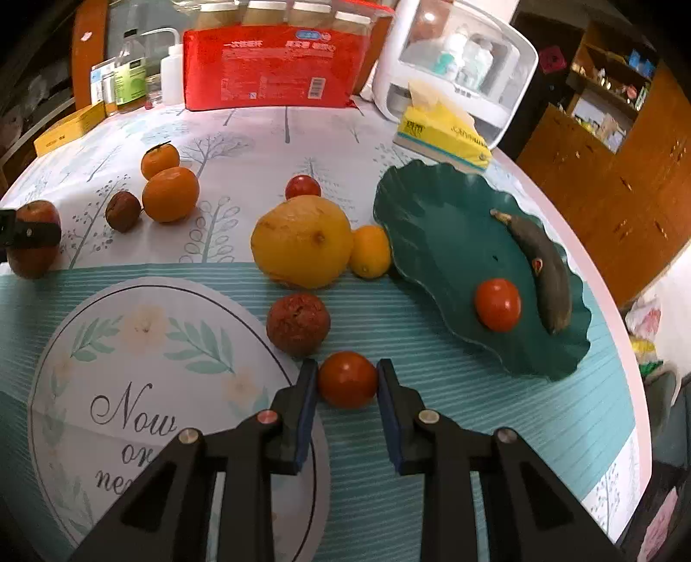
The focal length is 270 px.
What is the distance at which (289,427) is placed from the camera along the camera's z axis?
7.5cm

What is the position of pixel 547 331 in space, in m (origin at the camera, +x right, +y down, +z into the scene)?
(0.172, 0.029, 0.177)

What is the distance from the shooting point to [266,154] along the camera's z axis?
0.24 m

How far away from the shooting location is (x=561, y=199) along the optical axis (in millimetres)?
1253

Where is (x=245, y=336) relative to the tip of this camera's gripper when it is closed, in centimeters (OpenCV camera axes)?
(-5.5, -1.6, 0.3)

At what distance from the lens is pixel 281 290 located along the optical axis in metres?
0.15

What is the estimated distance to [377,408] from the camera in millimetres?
127

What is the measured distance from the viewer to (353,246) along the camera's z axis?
153 mm

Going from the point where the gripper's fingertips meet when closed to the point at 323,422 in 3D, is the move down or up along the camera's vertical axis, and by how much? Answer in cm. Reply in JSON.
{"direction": "down", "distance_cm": 2.4}

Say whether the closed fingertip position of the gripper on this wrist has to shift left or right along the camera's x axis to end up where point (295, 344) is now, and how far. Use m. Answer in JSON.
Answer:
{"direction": "left", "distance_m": 0.024}

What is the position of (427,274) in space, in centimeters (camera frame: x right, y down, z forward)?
(5.1, -1.5, 16.1)

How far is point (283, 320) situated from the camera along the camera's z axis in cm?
11.6

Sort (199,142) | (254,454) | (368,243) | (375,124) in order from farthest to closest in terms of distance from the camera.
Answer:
1. (375,124)
2. (199,142)
3. (368,243)
4. (254,454)

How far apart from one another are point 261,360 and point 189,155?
0.24 meters

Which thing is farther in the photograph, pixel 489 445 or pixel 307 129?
pixel 307 129

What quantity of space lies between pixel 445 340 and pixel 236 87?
16.89 inches

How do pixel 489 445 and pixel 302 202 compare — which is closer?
pixel 489 445

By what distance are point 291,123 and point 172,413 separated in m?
0.35

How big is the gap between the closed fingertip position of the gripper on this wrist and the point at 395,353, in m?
0.03

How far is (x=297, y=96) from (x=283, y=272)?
1.216ft

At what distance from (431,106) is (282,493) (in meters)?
0.42

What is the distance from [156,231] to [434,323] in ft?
0.69

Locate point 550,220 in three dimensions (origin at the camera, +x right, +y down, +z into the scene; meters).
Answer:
(0.350, -0.132, 0.338)

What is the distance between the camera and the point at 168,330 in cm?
12.2

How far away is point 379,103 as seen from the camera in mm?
359

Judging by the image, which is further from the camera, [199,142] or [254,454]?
[199,142]

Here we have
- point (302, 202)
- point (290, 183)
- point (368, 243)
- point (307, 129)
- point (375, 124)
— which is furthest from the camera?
point (375, 124)
